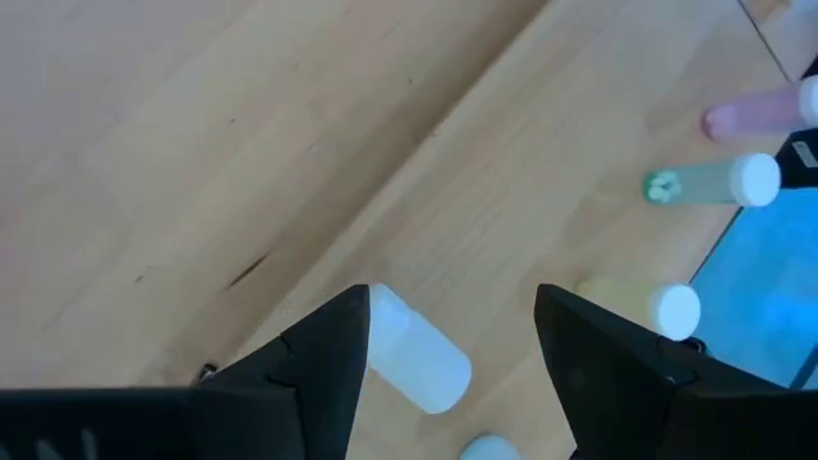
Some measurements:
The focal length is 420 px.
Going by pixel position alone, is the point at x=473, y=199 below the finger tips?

no

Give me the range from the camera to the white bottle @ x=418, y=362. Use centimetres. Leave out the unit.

19

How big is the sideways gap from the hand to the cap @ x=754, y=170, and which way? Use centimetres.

16 to the right

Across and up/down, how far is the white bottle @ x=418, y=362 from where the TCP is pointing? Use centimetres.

1 to the left and 7 down

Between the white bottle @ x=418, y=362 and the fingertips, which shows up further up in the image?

the fingertips

